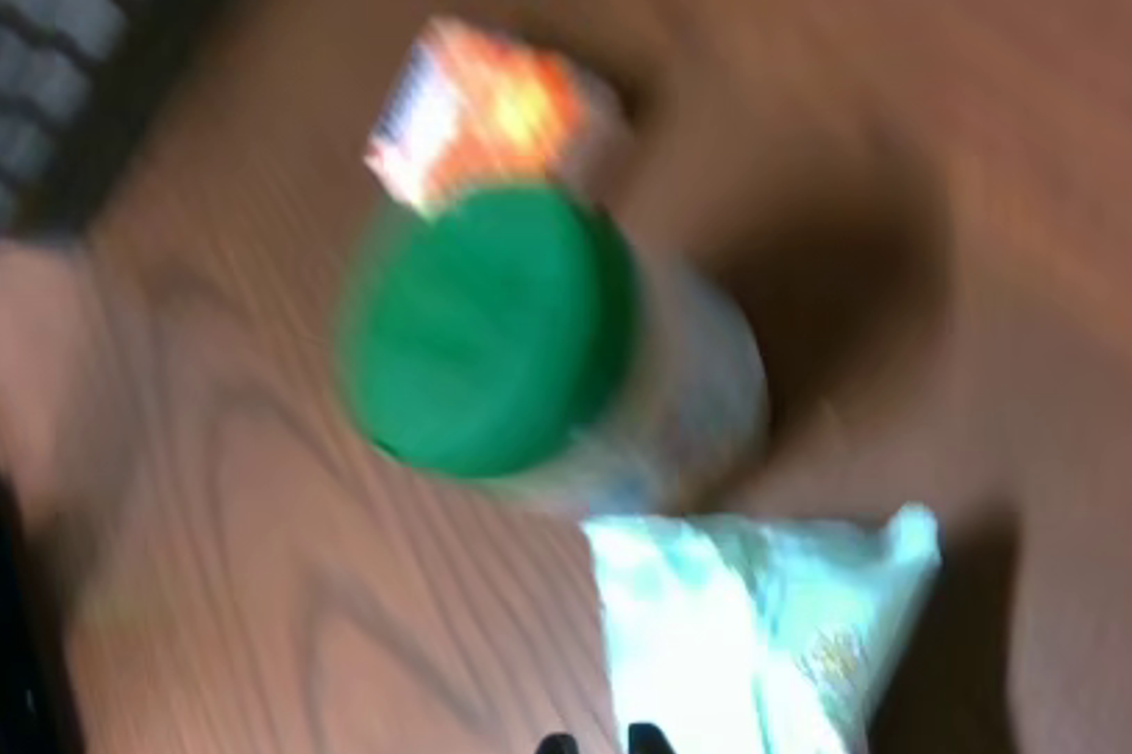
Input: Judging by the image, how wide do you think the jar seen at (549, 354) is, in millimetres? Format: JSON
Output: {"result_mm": 59}
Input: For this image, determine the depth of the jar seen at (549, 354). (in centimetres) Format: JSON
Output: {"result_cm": 16.3}
